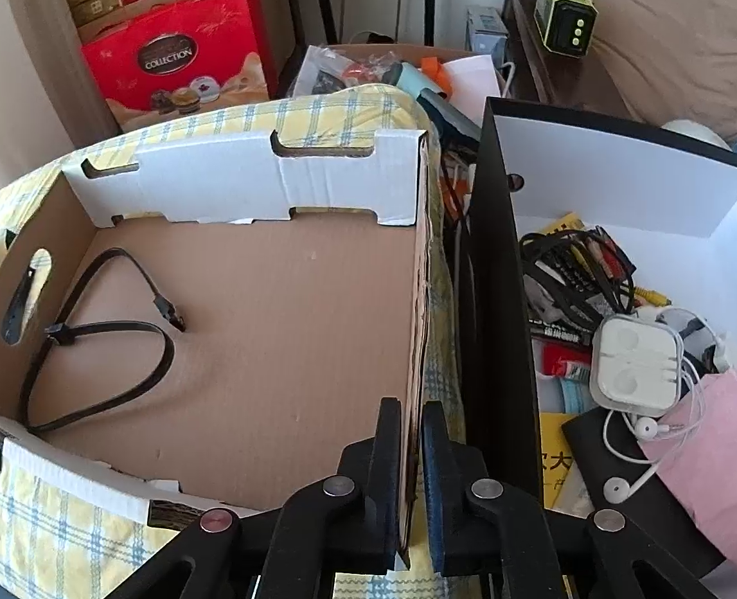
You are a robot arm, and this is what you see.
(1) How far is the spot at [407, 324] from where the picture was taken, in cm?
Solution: Close to 19.3 centimetres.
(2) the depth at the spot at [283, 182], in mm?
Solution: 213 millimetres or so.
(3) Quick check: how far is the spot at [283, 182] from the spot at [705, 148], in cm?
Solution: 33.2 centimetres or so.
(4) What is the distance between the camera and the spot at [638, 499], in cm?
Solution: Its depth is about 16.9 centimetres.
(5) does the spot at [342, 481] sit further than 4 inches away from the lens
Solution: no
